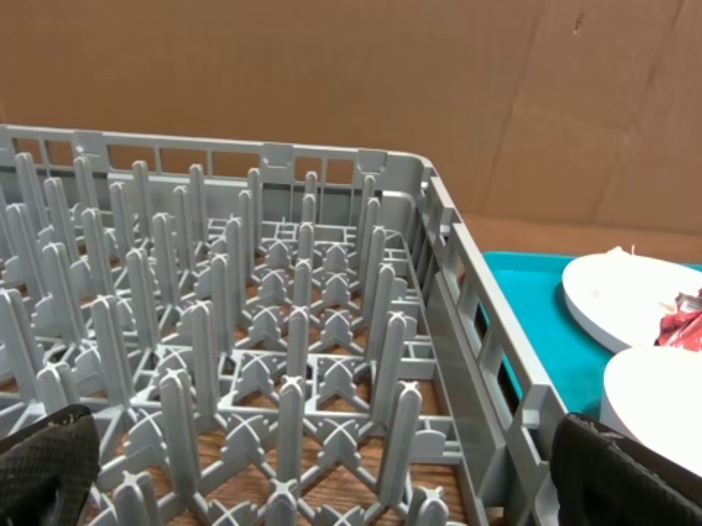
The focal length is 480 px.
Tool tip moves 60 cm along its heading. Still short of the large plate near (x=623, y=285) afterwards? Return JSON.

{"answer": false}

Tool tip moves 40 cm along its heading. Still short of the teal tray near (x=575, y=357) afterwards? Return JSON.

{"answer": false}

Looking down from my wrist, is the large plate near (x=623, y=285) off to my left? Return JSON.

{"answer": false}

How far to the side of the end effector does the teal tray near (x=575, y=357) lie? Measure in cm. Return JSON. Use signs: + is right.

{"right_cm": 19.4}

